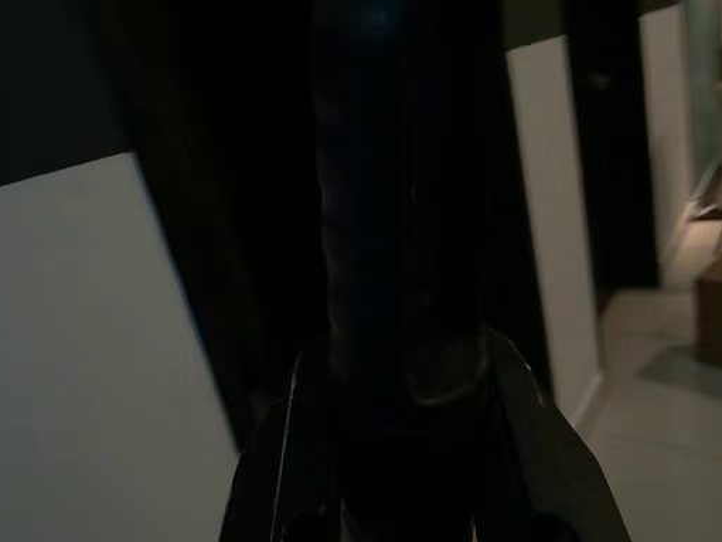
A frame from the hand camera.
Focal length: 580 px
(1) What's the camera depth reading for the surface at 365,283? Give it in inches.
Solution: 2.6
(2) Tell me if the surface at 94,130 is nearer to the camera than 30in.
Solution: yep
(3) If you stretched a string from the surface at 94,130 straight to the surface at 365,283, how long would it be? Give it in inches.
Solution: 17.8
